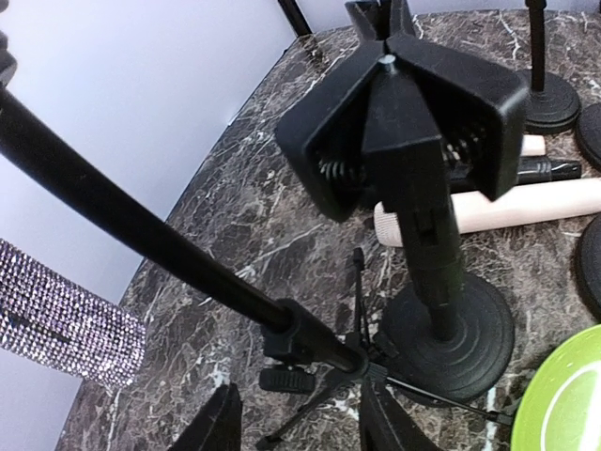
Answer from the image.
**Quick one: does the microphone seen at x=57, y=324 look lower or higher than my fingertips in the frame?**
Higher

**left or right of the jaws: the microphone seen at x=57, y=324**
Left

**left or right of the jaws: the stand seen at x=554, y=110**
Right

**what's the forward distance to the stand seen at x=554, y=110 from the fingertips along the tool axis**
~22.0 centimeters

